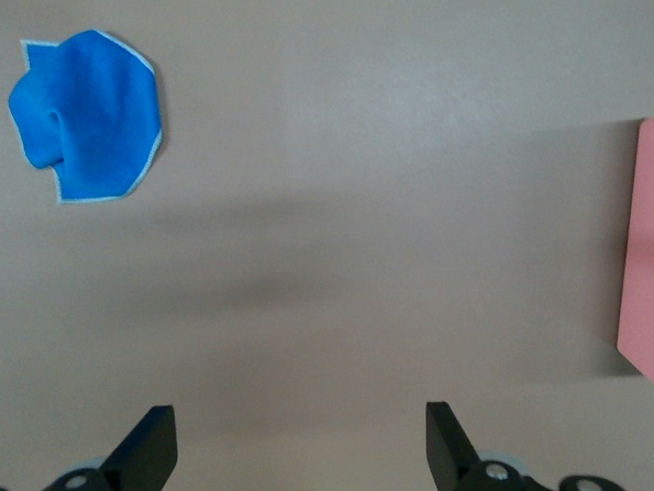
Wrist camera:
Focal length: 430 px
foreground pick, point (378, 87) vs point (81, 449)	point (378, 87)
point (553, 58) camera depth	485mm
point (91, 14) distance from viewpoint	497mm
real distance point (192, 271) to point (48, 393)	293mm
point (192, 271) depth value	560mm
true distance point (46, 445) to point (91, 14)	601mm
depth to point (46, 445)	629mm
